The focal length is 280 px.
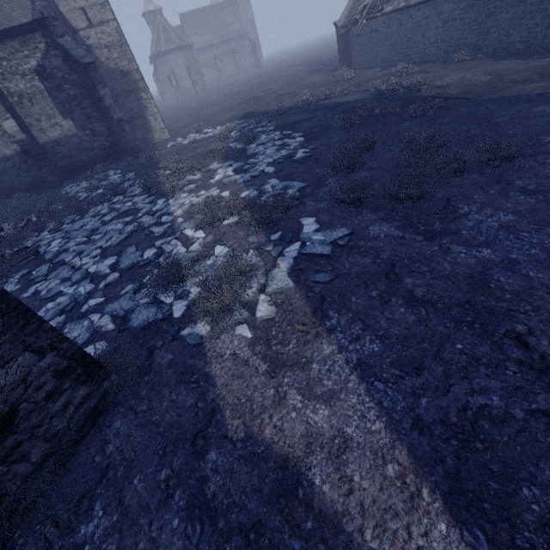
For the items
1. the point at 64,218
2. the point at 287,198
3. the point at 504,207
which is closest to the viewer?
the point at 504,207

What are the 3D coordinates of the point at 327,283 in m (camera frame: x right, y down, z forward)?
(0.83, 0.13, 4.32)

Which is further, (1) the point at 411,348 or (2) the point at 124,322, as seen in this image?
(2) the point at 124,322

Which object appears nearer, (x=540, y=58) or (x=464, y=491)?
(x=464, y=491)

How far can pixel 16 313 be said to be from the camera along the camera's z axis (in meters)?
2.73

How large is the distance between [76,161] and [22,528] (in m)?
19.7

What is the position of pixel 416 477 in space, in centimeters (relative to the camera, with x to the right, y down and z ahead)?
(119, 170, 232)

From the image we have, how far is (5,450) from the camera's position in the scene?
2672 millimetres

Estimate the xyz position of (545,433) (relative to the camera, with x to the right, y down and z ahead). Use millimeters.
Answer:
(2279, 1337, 2318)

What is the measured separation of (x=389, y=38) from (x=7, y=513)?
2618cm

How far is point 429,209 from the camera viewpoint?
5.16m

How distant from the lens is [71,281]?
255 inches

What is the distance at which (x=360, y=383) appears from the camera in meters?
3.03

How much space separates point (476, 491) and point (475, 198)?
475 cm

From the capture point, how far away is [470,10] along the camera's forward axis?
44.3 feet

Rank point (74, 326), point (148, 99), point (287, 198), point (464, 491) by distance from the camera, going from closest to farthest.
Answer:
1. point (464, 491)
2. point (74, 326)
3. point (287, 198)
4. point (148, 99)

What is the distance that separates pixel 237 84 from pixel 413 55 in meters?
34.5

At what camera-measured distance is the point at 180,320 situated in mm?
4586

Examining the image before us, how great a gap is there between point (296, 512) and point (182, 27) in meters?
82.7

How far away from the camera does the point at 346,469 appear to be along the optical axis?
8.13 ft

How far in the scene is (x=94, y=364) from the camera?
345 cm

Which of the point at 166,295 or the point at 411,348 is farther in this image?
the point at 166,295

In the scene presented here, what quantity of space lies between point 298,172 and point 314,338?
6.10m
